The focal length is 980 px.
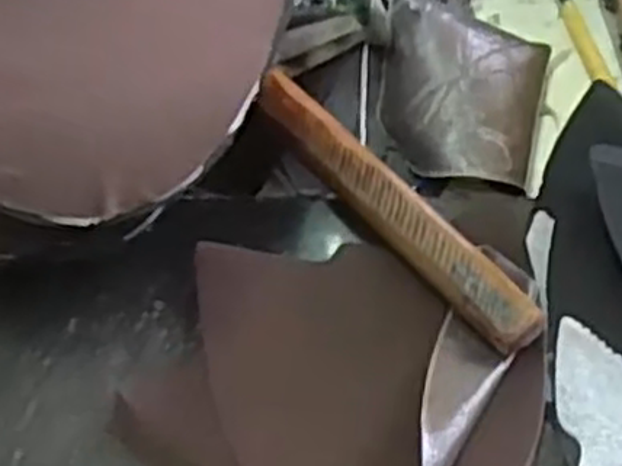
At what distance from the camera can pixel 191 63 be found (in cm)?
41.0

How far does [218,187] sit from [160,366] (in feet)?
0.323

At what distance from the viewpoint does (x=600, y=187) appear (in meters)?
0.408

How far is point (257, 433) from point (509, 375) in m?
0.105

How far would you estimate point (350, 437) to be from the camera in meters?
0.391

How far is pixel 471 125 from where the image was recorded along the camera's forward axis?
1.560 feet

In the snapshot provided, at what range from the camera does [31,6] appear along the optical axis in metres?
0.428

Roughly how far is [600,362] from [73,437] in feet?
0.721

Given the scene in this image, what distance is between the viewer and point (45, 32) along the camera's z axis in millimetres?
421

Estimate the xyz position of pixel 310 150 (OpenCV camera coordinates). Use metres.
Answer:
(0.001, -0.038, 0.458)

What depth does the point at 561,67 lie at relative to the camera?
515 millimetres

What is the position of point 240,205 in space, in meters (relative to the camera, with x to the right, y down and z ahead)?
(-0.031, -0.012, 0.464)

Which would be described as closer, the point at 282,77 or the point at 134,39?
the point at 134,39

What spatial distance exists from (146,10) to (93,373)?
0.155 meters

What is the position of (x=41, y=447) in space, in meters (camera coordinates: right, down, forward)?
(-0.109, 0.088, 0.411)

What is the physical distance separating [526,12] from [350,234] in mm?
183

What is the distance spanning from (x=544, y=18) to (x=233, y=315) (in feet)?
0.808

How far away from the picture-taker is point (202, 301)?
17.15 inches

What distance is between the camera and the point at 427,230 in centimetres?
42.2
